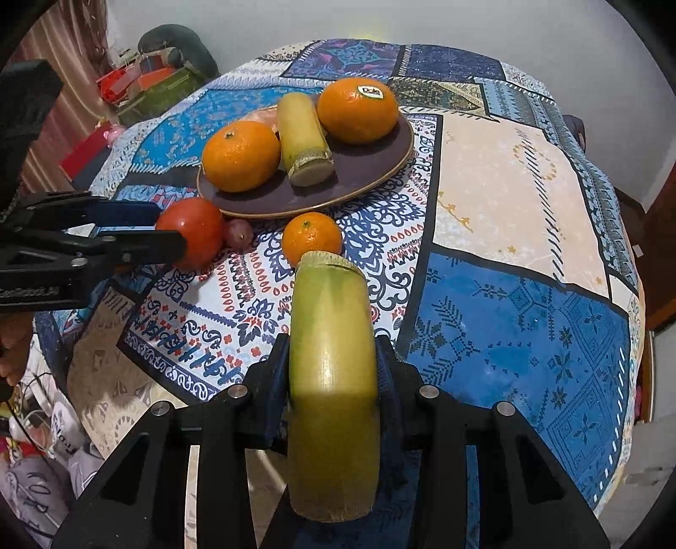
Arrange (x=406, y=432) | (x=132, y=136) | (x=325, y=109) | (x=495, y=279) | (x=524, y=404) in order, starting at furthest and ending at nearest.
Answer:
(x=132, y=136) → (x=325, y=109) → (x=495, y=279) → (x=524, y=404) → (x=406, y=432)

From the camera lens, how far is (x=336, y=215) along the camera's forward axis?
0.557 ft

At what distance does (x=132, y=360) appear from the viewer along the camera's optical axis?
12.7 cm

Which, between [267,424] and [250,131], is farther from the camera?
[250,131]

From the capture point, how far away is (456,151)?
20.0 centimetres

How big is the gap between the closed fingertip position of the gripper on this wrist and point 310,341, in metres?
0.035

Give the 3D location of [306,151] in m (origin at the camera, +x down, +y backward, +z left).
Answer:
(-0.087, -0.161, 0.016)

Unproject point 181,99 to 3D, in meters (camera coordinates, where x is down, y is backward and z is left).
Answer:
(-1.035, -1.045, 0.853)

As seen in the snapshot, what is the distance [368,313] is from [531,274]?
0.390 feet

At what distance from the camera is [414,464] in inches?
3.79

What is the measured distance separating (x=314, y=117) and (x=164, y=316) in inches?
7.36

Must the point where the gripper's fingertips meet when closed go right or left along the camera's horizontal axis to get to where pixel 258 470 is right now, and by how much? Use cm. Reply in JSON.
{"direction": "left", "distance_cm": 3.5}

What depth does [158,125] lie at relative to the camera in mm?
288

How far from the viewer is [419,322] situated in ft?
0.434

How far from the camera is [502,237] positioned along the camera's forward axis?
15.1 centimetres

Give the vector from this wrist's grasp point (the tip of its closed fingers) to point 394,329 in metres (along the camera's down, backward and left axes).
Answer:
(-0.011, -0.002, -0.032)

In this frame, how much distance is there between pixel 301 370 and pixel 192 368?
0.073m

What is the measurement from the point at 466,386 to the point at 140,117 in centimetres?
174.5

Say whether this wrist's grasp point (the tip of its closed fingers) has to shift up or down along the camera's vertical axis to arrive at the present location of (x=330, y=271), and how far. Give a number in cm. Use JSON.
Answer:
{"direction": "up", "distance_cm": 4.0}

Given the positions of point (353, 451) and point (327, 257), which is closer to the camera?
point (353, 451)

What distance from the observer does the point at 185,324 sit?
0.138 meters

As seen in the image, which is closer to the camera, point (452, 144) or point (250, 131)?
point (250, 131)

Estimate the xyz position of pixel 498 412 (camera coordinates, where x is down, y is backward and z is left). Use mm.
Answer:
(41, -61, -52)

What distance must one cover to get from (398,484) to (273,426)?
0.073 m

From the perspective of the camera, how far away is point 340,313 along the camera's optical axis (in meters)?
0.102

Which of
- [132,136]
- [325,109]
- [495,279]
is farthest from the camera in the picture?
[132,136]

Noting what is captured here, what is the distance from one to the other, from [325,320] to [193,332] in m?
0.087
